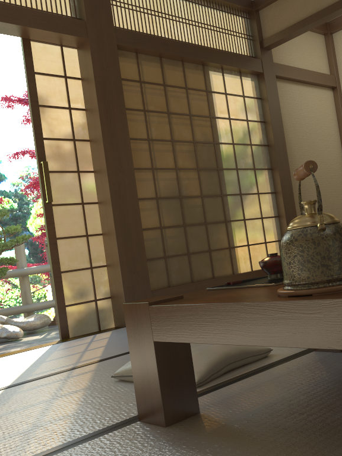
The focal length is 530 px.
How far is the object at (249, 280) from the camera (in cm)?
181.0
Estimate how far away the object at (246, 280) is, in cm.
182.4
